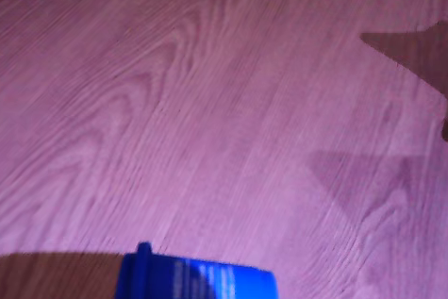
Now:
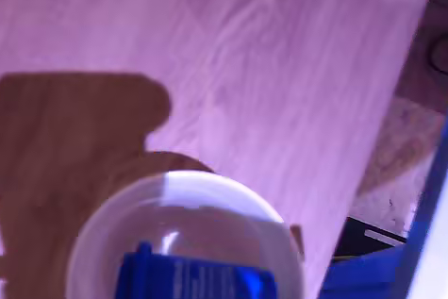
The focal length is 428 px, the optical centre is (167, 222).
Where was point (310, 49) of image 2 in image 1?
[445, 243]
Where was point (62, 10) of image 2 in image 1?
[228, 193]
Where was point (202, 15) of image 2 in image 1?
[346, 207]
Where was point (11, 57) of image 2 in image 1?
[184, 225]
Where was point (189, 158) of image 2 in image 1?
out of view
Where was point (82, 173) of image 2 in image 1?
out of view
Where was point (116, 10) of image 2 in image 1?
[273, 197]
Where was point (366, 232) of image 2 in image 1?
out of view
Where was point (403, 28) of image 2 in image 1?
out of view
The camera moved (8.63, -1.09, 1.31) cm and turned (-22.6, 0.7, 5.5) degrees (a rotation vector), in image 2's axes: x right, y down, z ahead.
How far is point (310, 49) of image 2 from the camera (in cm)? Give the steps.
Match in image 1: (445, 243)
Lens distortion: small
Corrected for the turn = (445, 243) rotated by (22.6, -0.7, -5.5) degrees = (450, 39)
Parallax in x = 450 - 310 = 140 px
Pixels from centre = 450 - 167 = 283 px
Depth = (focal length * move right - pixels from centre * move ahead) / parallax = (428 * 8.63 - 283 * 1.31) / 140 = (3693.64 - 370.73) / 140 = 3322.91 / 140 = 23.7 cm
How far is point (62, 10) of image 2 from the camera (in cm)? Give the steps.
Match in image 1: (228, 193)
Lens distortion: small
Corrected for the turn = (228, 193) rotated by (22.6, -0.7, -5.5) degrees = (217, 3)
Parallax in x = 217 - 62 = 155 px
Pixels from centre = 217 - 167 = 50 px
Depth = (focal length * move right - pixels from centre * move ahead) / parallax = (428 * 8.63 - 50 * 1.31) / 155 = (3693.64 - 65.5) / 155 = 3628.14 / 155 = 23.4 cm
